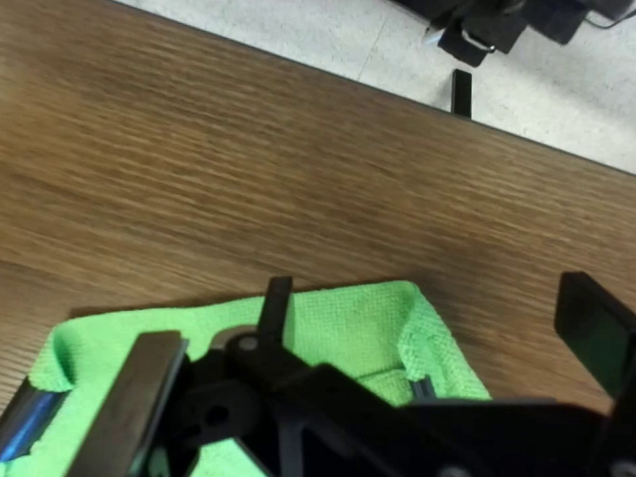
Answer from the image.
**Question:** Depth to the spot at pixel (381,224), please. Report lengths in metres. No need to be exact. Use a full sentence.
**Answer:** Along the camera's viewing axis, the spot at pixel (381,224) is 0.19 m out.

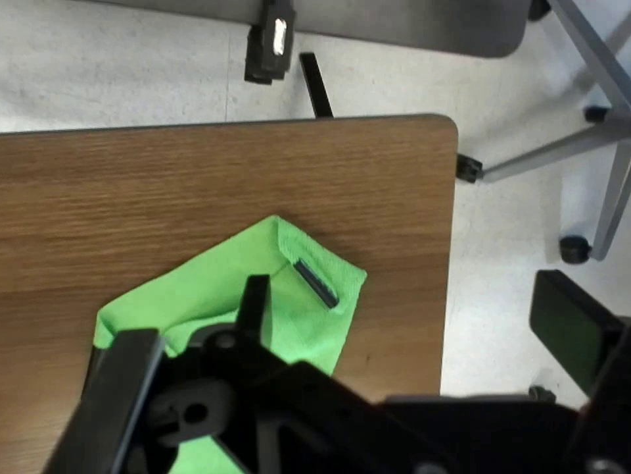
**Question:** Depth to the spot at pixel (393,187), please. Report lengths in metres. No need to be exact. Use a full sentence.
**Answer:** Along the camera's viewing axis, the spot at pixel (393,187) is 0.36 m out.

